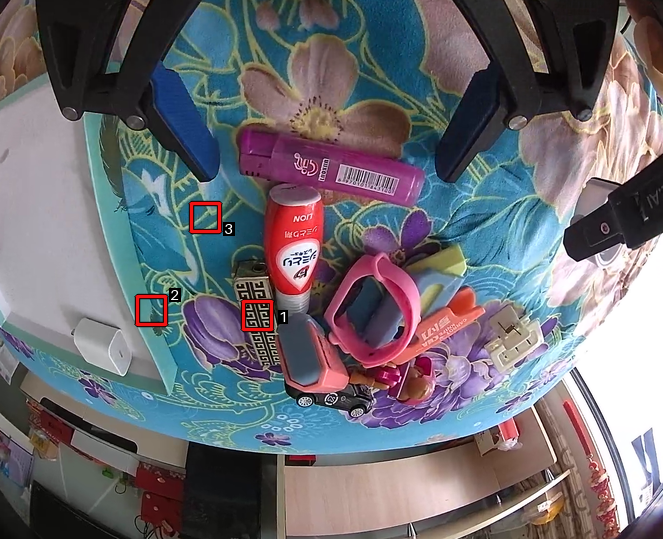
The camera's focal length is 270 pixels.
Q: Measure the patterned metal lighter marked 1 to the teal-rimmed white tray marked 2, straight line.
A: 7.6 centimeters
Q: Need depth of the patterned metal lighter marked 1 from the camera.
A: 14.6 centimeters
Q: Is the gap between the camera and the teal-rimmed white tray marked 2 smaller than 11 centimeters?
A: no
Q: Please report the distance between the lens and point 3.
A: 12.3 centimeters
